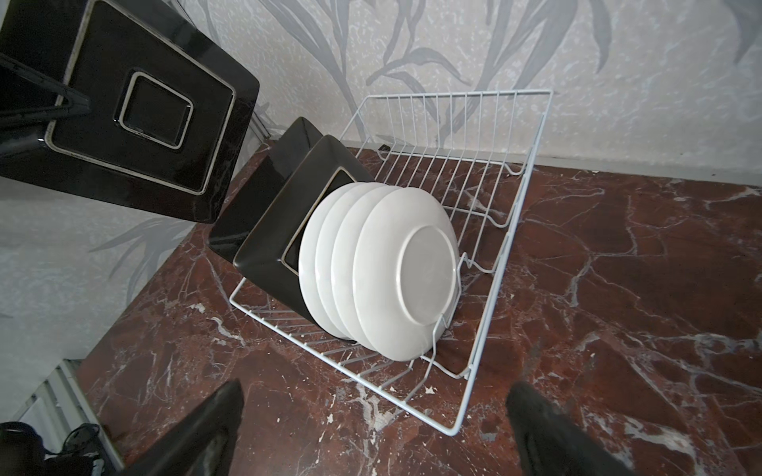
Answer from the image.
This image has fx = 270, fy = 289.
Prompt: Does the black-backed square plate at (266, 260) lie closer than 0.4 metres to the tips of the claw?
Options: No | Yes
Response: Yes

